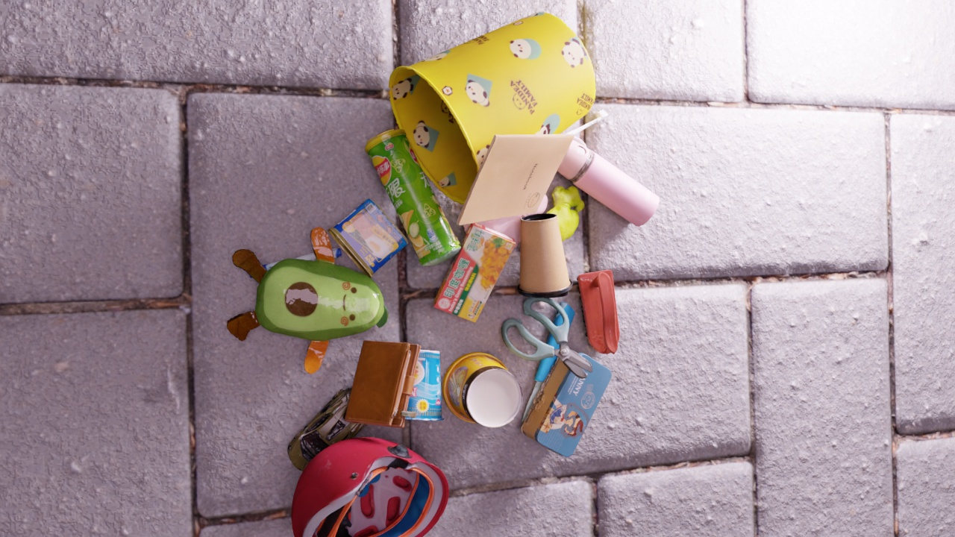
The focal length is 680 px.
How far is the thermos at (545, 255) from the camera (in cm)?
114.0
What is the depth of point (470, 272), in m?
1.111
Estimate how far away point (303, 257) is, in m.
1.076
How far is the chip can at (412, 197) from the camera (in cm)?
109.2
